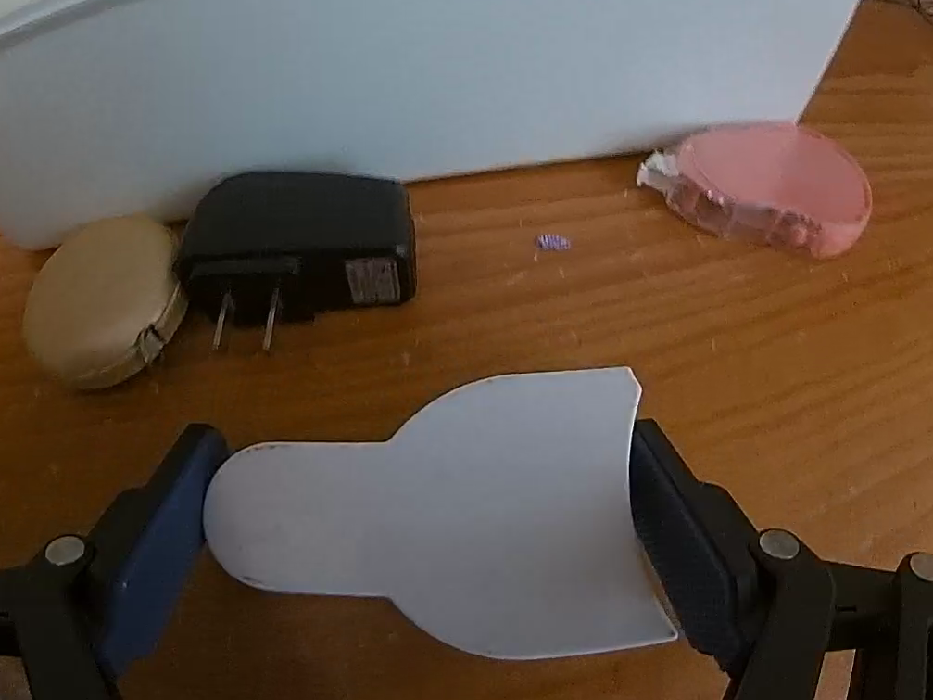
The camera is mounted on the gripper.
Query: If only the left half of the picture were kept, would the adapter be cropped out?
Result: no
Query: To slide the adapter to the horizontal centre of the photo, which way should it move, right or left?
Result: right
